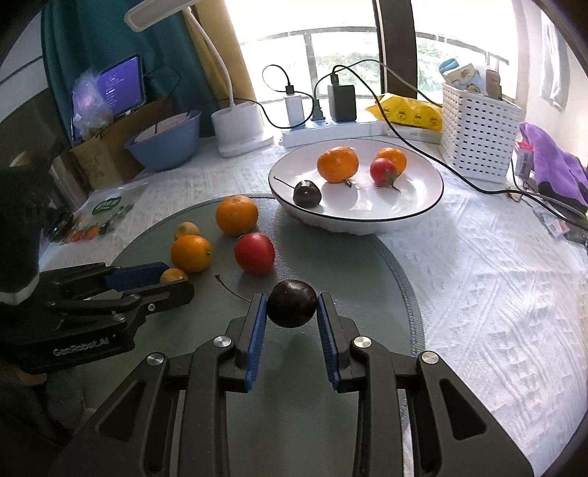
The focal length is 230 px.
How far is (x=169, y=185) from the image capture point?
1.059 ft

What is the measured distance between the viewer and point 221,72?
0.32 metres

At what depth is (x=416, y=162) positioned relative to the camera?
0.22 metres

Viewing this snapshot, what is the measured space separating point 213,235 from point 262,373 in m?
0.14

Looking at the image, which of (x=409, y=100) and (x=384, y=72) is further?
(x=384, y=72)

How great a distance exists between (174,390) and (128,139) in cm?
49.3

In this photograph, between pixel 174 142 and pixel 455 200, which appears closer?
pixel 455 200

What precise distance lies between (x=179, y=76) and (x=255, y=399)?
588 millimetres

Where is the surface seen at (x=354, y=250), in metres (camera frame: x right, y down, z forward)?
(0.051, 0.008, 0.175)

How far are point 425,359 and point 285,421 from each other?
0.08 meters

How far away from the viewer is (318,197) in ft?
0.65

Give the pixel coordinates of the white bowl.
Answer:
[423,206]

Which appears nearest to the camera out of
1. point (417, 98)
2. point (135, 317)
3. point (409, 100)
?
point (135, 317)

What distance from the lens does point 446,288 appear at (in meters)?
0.14

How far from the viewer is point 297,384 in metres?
0.11

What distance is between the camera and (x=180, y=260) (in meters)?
0.17

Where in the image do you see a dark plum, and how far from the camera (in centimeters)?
(291, 303), 11.2 centimeters

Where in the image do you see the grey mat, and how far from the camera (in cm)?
(368,264), 16.3 cm

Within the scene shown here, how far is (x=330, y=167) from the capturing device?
214 mm

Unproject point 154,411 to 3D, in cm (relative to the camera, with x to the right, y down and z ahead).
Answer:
(-3.9, 4.9, 4.2)
